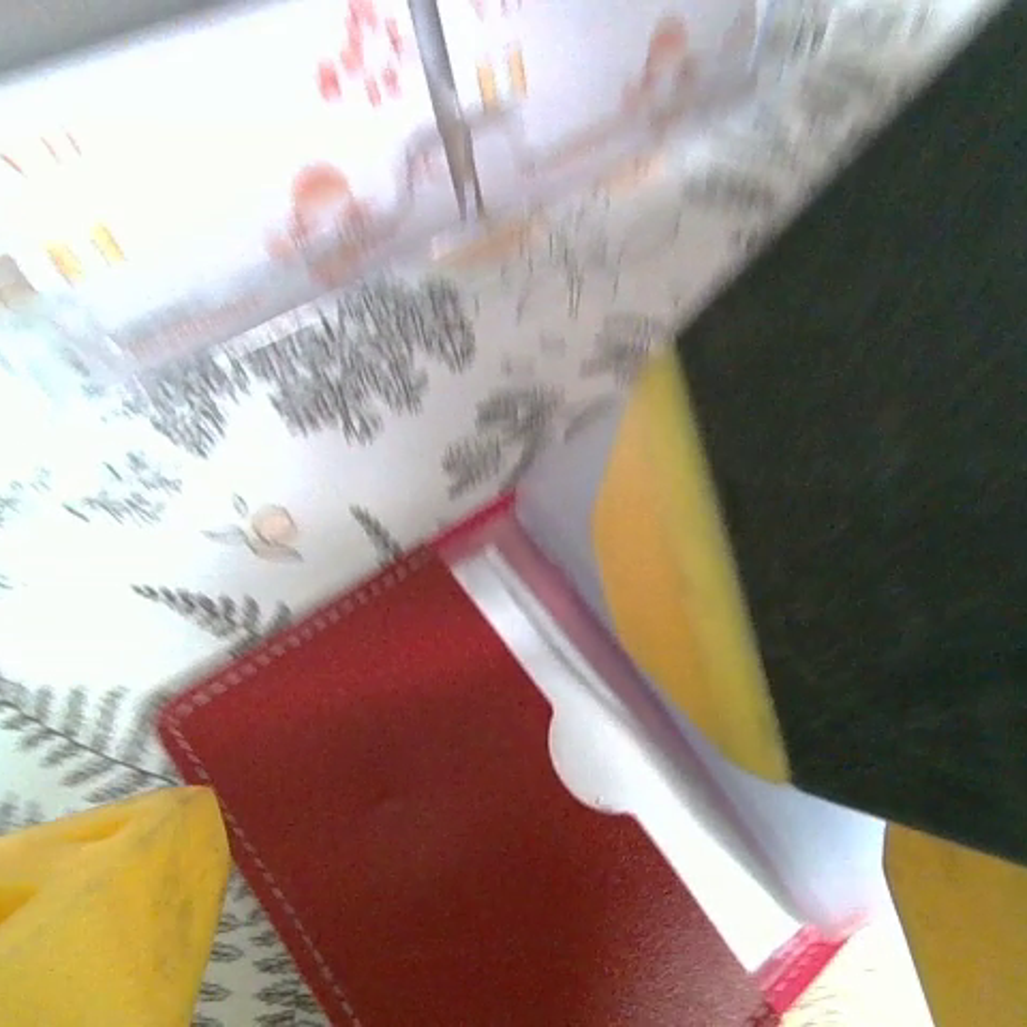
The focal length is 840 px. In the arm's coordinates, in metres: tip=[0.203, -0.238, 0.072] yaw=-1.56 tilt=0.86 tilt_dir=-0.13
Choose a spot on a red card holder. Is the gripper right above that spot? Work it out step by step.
Red card holder: pixel (437, 886)
Where the gripper would land: (508, 835)
Gap right in the picture ≈ -0.012 m
Gap up in the picture ≈ -0.008 m
Picture right, in the arm's axes = (cos(yaw), sin(yaw)) = (cos(-1.56), sin(-1.56)) = (0.011, -1.000)
Picture up, in the arm's axes = (-sin(yaw), cos(yaw)) = (1.000, 0.011)
Move = gap right · picture right + gap up · picture up = -0.012 · (0.011, -1.000) + (-0.008) · (1.000, 0.011) = (-0.008, 0.012) m
Goal = tip + move = (0.203, -0.238) + (-0.008, 0.012) = (0.195, -0.226) m
Distance to move = √((-0.008)² + 0.012²) = 0.014 m
Lined up (within 0.02 m)? 0.014 < 0.02, so yes
